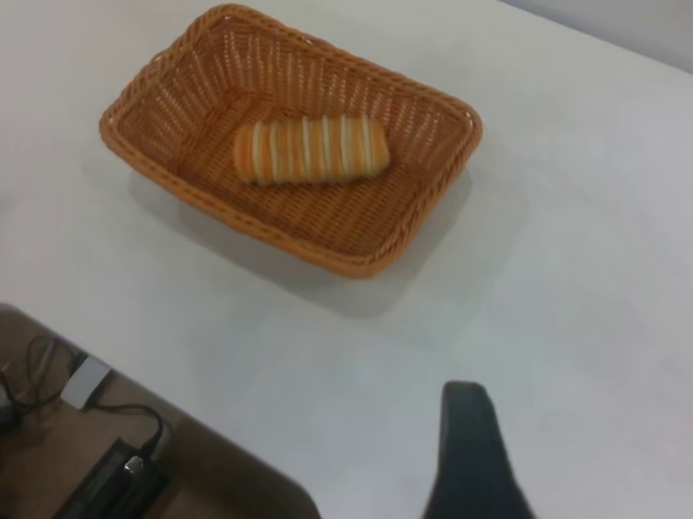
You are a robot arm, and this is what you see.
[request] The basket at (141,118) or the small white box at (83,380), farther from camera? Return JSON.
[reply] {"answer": "small white box"}
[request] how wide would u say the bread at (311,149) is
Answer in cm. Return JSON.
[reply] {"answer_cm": 6.0}
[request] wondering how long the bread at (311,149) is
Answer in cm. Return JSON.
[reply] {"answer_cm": 14.2}
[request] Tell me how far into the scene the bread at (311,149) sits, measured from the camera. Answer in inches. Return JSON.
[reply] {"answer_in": 23.6}
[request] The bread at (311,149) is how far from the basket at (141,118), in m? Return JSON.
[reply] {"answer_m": 0.156}
